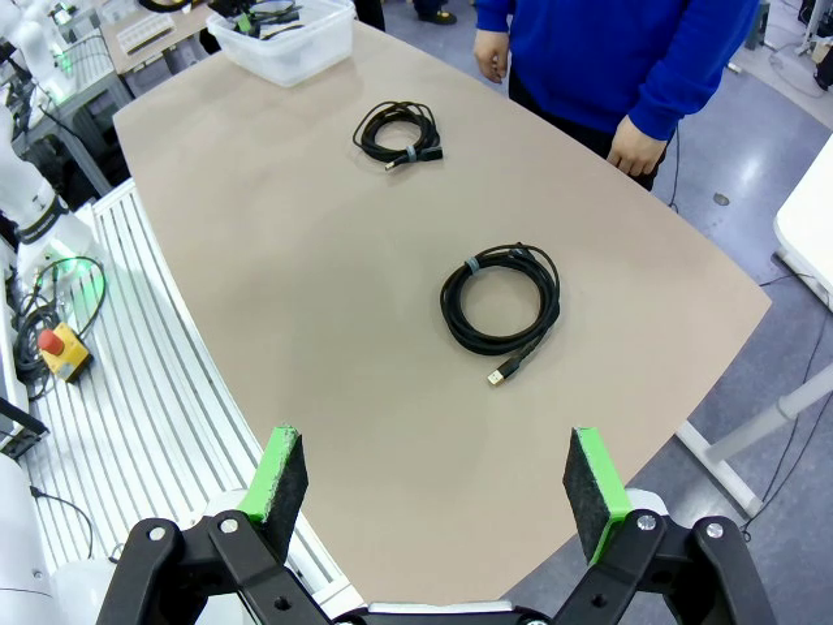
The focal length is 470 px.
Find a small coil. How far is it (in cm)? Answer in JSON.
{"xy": [414, 152], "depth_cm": 64.6}
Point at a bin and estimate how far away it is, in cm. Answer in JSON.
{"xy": [306, 50], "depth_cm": 74.6}
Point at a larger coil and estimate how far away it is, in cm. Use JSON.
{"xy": [449, 304], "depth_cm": 51.2}
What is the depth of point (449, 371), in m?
0.491
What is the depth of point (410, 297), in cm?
54.1
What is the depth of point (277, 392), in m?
0.493
